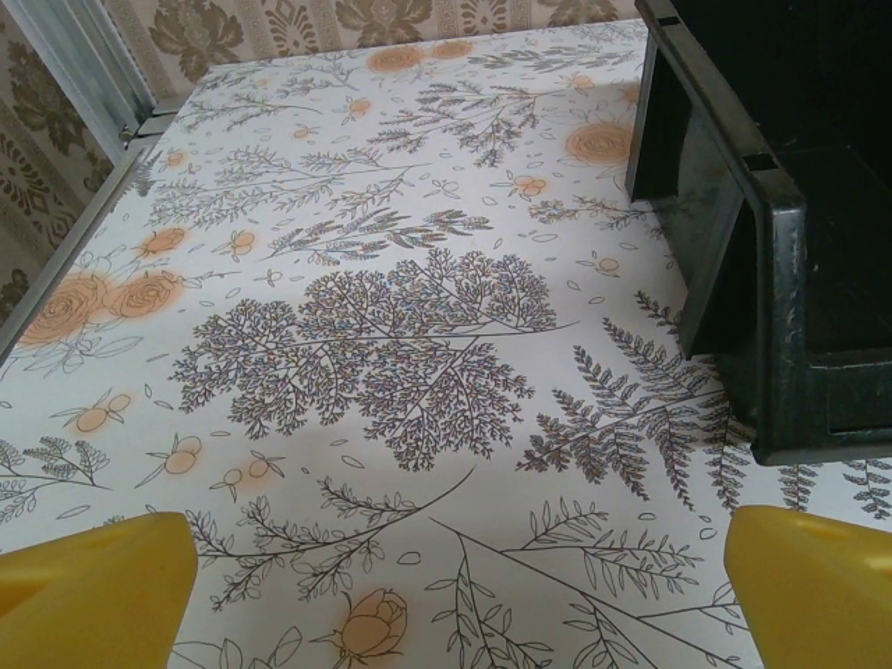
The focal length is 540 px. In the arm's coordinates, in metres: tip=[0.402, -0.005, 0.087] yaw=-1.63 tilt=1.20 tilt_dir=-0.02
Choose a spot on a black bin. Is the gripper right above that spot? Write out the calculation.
Black bin: pixel (760, 163)
Going straight down, the gripper lands at: (489, 637)
Offset right in the picture ≈ 0.080 m
Offset up in the picture ≈ 0.086 m
Picture right, in the arm's axes = (cos(yaw), sin(yaw)) = (cos(-1.63), sin(-1.63)) = (-0.059, -0.998)
Picture up, in the arm's axes = (-sin(yaw), cos(yaw)) = (0.998, -0.059)
Move = offset right · picture right + offset up · picture up = 0.080 · (-0.059, -0.998) + 0.086 · (0.998, -0.059) = (0.081, -0.085) m
Target = tip + move = (0.402, -0.005) + (0.081, -0.085) = (0.483, -0.090) m
Length of the move = √(0.081² + (-0.085)²) = 0.117 m
Lined up (within 0.02 m)? 0.117 ≥ 0.02, so no
